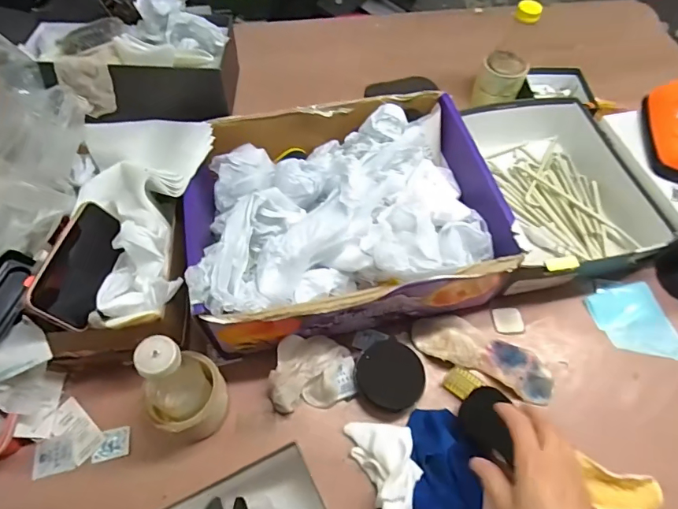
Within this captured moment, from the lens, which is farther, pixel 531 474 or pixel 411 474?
pixel 411 474

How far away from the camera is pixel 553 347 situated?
64.2 centimetres

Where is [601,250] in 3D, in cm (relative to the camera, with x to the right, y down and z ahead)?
(40.9, -0.6, 69.7)

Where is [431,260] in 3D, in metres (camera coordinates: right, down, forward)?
(0.110, 0.007, 0.531)

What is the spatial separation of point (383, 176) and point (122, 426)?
0.47 metres

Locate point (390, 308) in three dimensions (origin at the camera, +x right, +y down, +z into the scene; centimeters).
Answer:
(6.7, 7.1, 58.7)

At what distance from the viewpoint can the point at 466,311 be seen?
66.4cm

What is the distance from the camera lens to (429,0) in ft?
7.39

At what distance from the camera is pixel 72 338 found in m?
0.56

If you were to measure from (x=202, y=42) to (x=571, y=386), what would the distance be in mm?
721

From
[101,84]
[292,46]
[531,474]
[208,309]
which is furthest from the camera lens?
[292,46]

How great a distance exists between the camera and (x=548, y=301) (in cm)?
67.6

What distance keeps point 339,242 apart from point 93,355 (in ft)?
1.14

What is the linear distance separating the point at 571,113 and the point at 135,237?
0.74m

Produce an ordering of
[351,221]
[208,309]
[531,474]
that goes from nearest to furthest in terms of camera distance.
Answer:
[531,474]
[208,309]
[351,221]

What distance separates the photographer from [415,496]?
52.1 cm

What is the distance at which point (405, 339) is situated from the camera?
64.5cm

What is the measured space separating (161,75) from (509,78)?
1.972 ft

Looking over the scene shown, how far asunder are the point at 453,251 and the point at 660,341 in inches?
13.69

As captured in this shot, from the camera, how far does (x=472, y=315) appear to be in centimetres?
66.5

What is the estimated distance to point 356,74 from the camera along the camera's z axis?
101.8cm

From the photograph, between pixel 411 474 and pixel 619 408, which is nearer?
pixel 411 474
